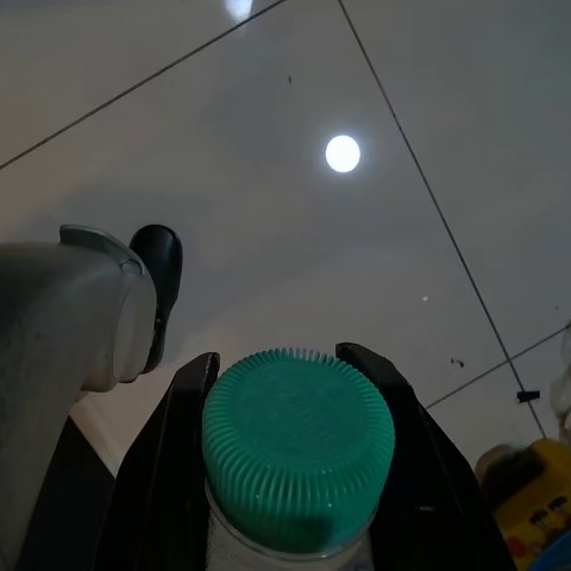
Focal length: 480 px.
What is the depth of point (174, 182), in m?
0.61
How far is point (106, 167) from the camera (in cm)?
60.0
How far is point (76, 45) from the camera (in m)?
0.58
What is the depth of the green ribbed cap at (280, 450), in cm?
6.6
